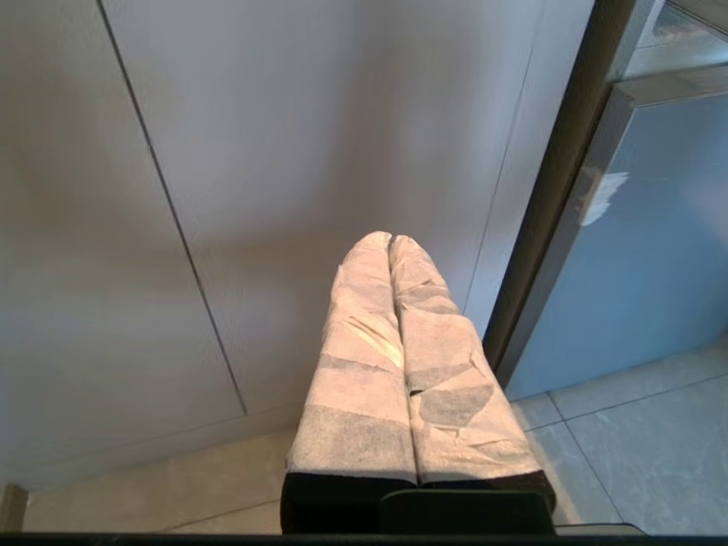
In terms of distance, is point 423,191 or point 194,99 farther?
point 423,191

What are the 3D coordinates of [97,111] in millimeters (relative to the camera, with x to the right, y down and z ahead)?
(-271, -164, 494)

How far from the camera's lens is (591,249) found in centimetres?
80.9

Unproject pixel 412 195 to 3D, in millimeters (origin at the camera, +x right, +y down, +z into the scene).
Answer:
(68, -112, 717)

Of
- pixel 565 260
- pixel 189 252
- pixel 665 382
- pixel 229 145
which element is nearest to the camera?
pixel 229 145

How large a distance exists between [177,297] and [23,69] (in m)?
0.36

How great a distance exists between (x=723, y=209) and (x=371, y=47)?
0.67 m

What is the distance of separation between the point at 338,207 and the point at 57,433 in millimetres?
691

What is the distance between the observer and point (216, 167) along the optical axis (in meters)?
0.59

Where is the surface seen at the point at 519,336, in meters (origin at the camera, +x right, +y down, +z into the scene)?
(0.307, 0.126, 1.011)

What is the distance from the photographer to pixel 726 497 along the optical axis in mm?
1094

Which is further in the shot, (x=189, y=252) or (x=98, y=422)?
(x=98, y=422)

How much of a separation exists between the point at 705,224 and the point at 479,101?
1.644ft

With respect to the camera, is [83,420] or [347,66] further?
[83,420]

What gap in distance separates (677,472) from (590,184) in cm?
79.4

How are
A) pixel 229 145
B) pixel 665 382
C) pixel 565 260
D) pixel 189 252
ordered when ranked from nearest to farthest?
pixel 229 145, pixel 189 252, pixel 565 260, pixel 665 382

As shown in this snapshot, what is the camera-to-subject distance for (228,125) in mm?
551

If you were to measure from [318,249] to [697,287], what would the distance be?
2.606 feet

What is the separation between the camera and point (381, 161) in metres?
0.66

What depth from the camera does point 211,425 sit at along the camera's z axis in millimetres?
1042

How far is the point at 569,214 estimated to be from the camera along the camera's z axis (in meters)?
0.77

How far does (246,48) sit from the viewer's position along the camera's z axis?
496 mm

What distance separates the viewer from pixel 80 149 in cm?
51.7
